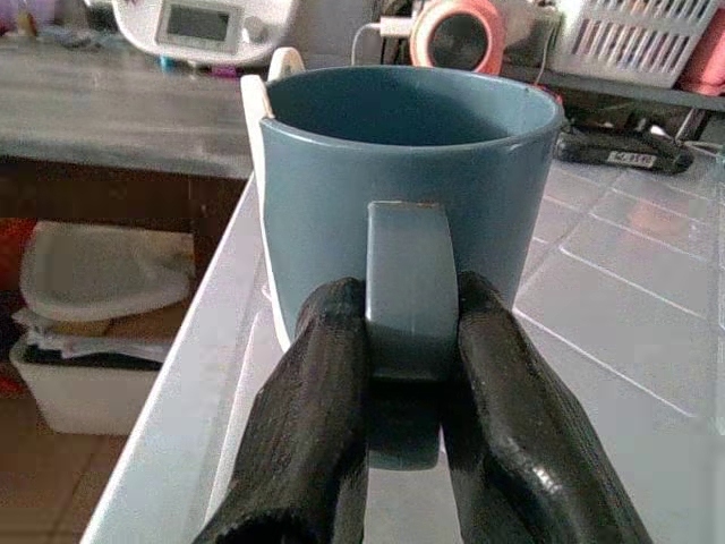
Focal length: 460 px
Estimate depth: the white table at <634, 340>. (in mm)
About 248 mm.

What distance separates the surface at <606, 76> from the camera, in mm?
Roughly 707 mm.

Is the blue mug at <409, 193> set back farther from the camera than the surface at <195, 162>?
No.

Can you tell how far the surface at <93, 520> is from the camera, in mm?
The surface at <93, 520> sits about 130 mm away.

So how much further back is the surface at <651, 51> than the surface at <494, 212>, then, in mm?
Just about 590 mm.

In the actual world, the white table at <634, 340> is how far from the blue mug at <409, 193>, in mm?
Approximately 222 mm.

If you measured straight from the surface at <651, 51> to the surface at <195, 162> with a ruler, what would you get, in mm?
Straight line: 701 mm.

